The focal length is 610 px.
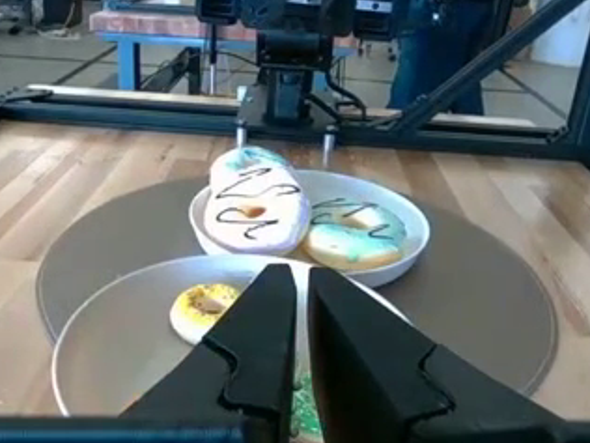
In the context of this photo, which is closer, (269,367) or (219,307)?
(269,367)

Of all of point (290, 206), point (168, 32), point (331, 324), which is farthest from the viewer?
point (168, 32)

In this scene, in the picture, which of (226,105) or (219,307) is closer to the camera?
(219,307)

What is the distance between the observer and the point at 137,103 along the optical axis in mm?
828

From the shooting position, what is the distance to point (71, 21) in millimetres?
4610

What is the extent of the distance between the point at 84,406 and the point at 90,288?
0.136 metres

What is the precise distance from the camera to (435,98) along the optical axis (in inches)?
30.90

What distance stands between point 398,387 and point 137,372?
29.1 cm

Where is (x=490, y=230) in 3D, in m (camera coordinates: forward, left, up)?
(0.568, -0.178, -0.008)

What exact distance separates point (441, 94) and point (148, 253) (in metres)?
0.473

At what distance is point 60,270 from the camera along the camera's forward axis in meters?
0.436

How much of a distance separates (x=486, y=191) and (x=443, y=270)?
212 millimetres

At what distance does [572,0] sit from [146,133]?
1.764 ft

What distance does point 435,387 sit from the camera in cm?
6.6

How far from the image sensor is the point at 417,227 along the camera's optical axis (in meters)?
0.499

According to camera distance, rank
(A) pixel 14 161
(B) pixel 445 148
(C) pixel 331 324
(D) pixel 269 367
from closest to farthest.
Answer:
(D) pixel 269 367 < (C) pixel 331 324 < (A) pixel 14 161 < (B) pixel 445 148

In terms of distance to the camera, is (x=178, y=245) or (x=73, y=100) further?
(x=73, y=100)

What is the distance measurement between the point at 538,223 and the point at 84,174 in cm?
45.4

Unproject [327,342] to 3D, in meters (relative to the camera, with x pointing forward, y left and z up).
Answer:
(0.091, -0.005, -0.018)

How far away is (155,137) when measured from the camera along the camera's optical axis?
746 mm

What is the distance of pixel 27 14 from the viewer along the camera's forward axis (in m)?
4.549

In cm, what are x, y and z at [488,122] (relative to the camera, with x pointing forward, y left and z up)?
(87.0, -27.3, 14.1)

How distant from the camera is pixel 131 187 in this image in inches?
23.27
